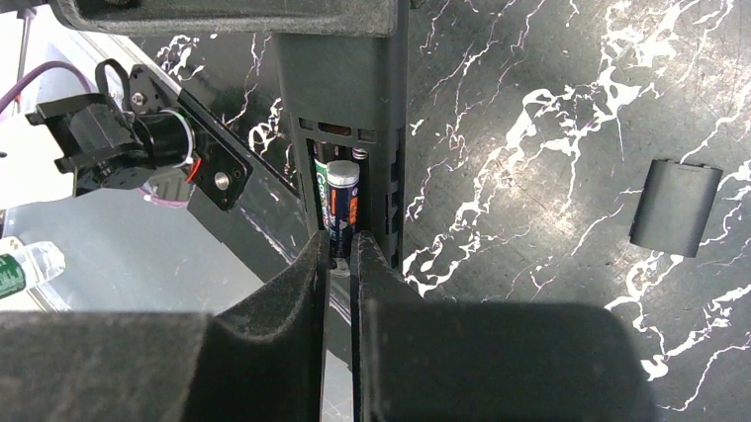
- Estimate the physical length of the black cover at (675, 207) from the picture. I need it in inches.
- Roughly 2.5 in.
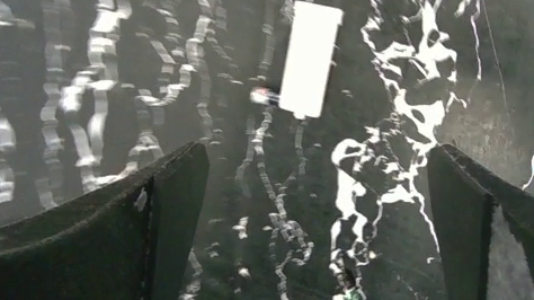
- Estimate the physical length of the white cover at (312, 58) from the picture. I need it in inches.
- Roughly 2.6 in.
